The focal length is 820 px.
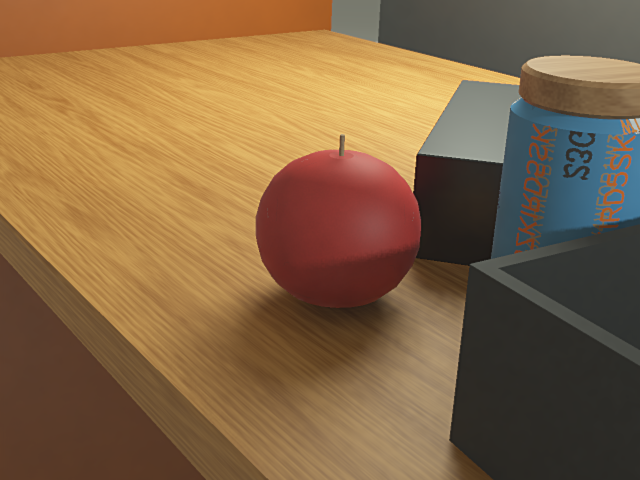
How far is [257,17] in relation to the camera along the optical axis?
1.13m

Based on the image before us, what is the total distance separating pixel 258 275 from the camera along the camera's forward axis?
1.459ft

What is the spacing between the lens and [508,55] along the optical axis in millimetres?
1101

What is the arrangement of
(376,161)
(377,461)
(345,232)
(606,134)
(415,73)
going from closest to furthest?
(377,461)
(606,134)
(345,232)
(376,161)
(415,73)

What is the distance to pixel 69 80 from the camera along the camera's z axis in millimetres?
853

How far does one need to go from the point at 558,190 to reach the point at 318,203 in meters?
0.10

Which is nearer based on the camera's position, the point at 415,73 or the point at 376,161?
the point at 376,161

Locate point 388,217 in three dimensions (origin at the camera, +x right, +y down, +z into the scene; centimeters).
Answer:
(3.1, -1.0, 37.7)

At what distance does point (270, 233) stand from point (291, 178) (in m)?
0.03

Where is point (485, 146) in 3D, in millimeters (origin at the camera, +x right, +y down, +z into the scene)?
(94, -53, 465)

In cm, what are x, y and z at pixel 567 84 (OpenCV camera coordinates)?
(10.1, -6.3, 33.5)

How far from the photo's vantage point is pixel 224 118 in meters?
0.74

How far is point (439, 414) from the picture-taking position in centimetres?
33.3

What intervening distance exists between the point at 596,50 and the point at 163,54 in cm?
52.3

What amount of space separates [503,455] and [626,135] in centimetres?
14.1

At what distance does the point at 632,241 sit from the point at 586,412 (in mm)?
94

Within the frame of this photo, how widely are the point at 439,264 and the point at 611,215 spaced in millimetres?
131

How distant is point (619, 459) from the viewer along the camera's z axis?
242mm

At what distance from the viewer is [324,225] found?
370mm

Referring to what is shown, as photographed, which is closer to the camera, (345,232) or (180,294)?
(345,232)

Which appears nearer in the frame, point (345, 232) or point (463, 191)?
point (345, 232)

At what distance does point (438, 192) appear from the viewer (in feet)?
1.49

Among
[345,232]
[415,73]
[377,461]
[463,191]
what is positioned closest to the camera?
[377,461]
